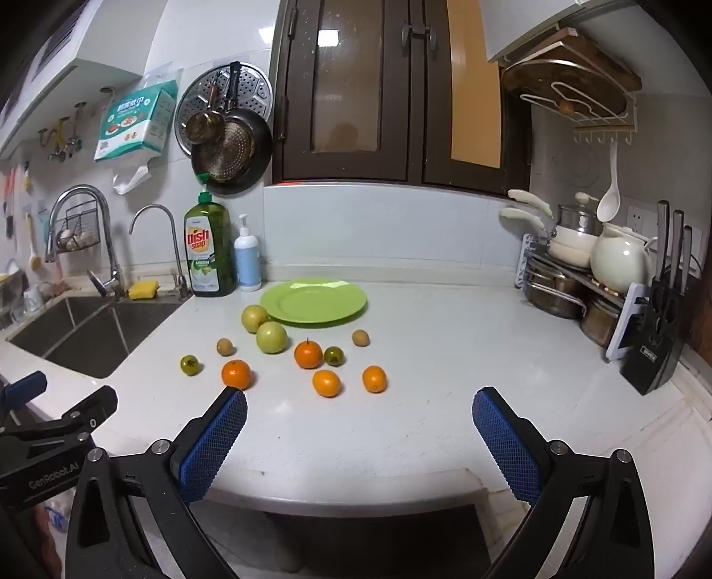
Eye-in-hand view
Tell me how far into the scene the surface at column 499, row 180 sits, measured from the camera.
Answer: 677 millimetres
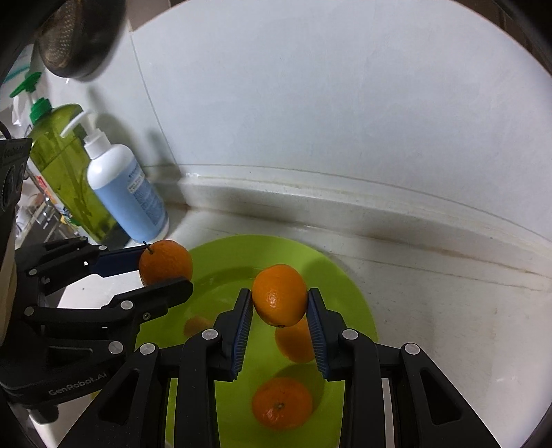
Tell me how far into the scene the surface at column 381, row 352 sits, measured from the camera.
Answer: 66 millimetres
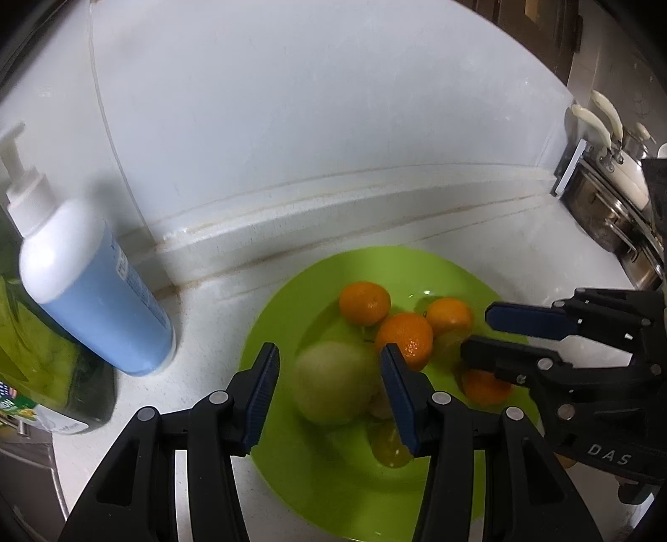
Tell me how far into the scene the surface at column 223, row 231 sits, measured from the camera.
Answer: 189 millimetres
